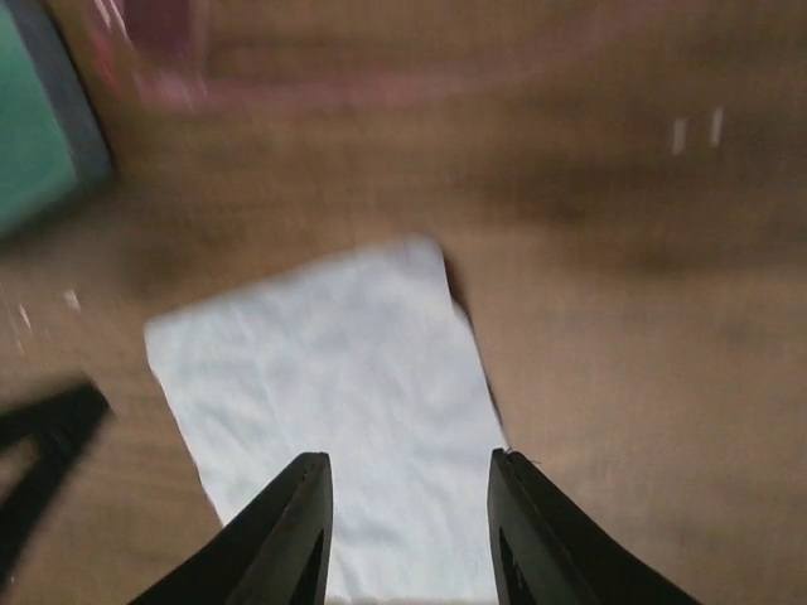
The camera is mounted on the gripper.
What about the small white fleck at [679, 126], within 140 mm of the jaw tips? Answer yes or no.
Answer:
yes
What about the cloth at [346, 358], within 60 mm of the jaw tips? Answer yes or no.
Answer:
no
